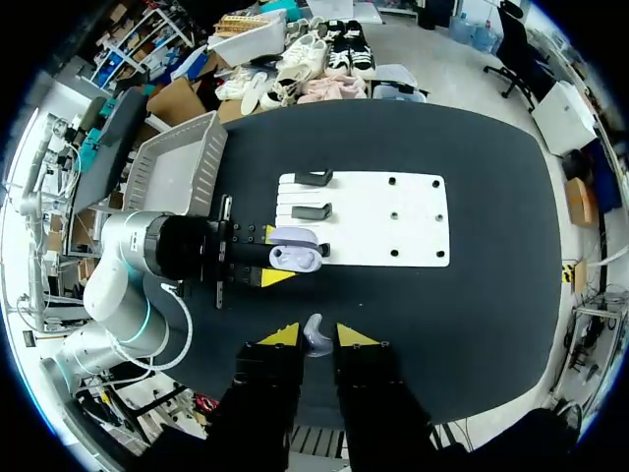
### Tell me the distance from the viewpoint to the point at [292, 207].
32.9 centimeters

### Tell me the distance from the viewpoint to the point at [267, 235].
20.8 centimeters

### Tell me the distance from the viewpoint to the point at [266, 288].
35.9 centimeters

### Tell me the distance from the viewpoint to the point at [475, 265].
29.0 centimeters

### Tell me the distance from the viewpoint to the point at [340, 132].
36.1 centimeters

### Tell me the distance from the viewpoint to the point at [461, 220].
30.2 centimeters

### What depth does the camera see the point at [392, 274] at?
32.0 centimeters

